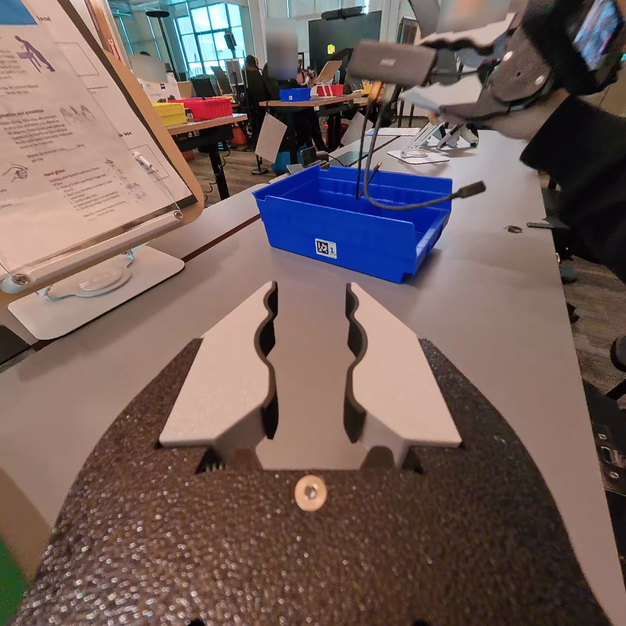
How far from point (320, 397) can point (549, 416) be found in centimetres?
21.4

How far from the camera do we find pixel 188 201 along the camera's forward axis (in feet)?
1.35

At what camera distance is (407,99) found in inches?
13.16

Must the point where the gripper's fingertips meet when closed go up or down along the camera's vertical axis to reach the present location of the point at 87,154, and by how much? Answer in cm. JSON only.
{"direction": "up", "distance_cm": 18.2}

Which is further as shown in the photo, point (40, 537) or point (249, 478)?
point (40, 537)

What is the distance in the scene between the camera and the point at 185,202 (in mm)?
410

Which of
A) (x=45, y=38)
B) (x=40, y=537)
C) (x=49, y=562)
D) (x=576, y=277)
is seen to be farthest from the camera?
(x=576, y=277)

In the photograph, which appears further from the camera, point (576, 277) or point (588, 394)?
point (576, 277)

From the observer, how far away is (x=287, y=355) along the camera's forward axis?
0.32 m

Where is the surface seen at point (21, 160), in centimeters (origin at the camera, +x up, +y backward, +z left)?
(16.4, -28.3, 31.5)

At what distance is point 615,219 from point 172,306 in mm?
556

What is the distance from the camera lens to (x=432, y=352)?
8.9 centimetres

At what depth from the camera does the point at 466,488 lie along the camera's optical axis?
0.05 m

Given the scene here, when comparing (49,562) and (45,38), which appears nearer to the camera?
(49,562)

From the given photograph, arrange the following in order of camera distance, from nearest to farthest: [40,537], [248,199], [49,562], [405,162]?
[49,562] < [40,537] < [248,199] < [405,162]

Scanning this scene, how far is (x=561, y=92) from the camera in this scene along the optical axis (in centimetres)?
26.2

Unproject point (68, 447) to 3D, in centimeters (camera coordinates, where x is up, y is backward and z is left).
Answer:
(-12.5, -24.4, 22.7)

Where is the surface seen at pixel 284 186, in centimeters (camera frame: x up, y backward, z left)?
(24.5, -50.8, 5.5)

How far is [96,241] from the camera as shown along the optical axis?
1.054 feet

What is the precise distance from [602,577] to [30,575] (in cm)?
37.8

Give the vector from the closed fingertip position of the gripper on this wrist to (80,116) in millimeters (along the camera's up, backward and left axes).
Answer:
(227, -171, 287)

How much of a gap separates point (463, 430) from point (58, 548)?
0.282ft

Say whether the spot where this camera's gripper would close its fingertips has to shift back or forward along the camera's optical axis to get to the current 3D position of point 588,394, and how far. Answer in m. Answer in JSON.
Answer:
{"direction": "forward", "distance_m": 0.175}

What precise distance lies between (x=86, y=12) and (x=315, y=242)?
26.263ft

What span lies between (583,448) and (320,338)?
0.26m

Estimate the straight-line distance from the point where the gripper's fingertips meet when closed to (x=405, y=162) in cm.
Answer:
105.0

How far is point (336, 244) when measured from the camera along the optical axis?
1.391 feet
